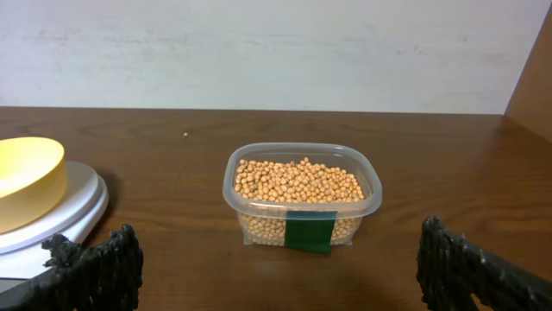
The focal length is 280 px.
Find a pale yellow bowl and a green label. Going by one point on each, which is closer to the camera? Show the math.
Pale yellow bowl: at (28, 154), depth ≈ 31.8 cm
Green label: at (307, 232), depth ≈ 27.2 cm
Comparison: 27.2 < 31.8
Closer to the camera: green label
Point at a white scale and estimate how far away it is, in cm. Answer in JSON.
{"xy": [72, 218], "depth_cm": 28.0}
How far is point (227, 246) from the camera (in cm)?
30.0
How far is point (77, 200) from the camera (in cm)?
29.6
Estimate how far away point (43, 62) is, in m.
0.55
